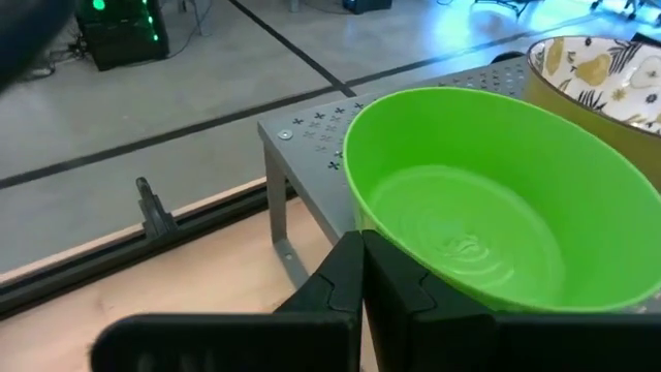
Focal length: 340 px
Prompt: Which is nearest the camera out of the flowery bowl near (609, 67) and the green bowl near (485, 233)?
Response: The green bowl is closest.

